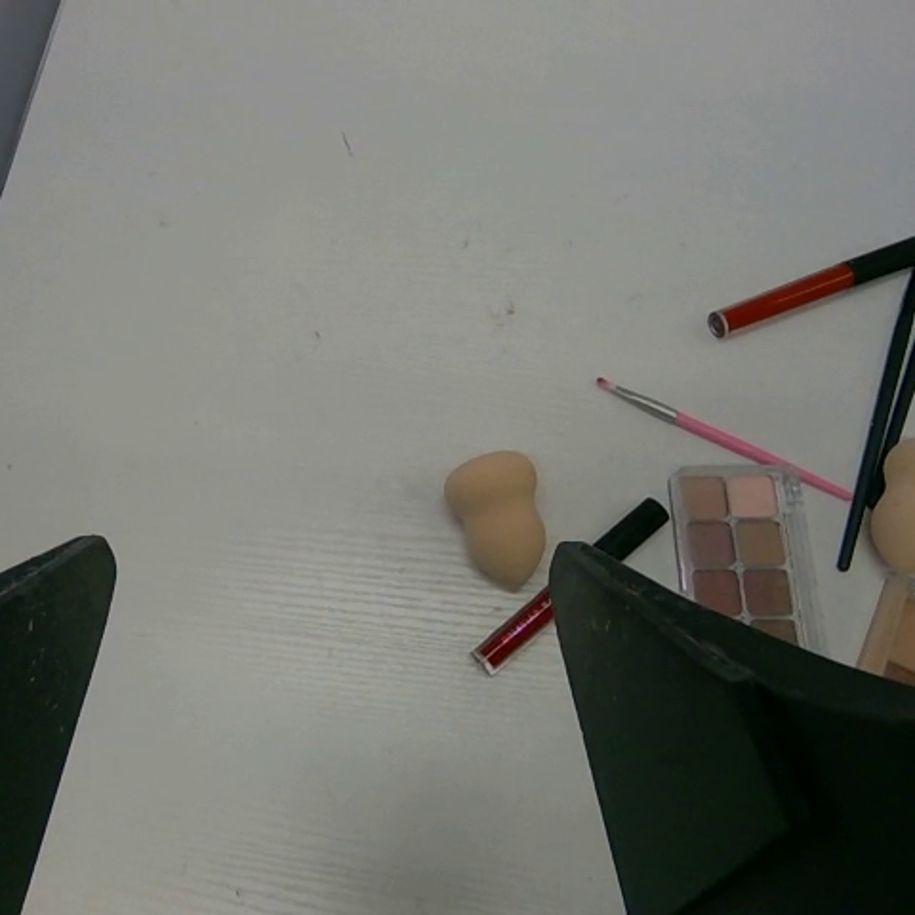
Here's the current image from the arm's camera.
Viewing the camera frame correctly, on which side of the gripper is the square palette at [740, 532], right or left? right
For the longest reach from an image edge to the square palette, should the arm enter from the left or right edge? left
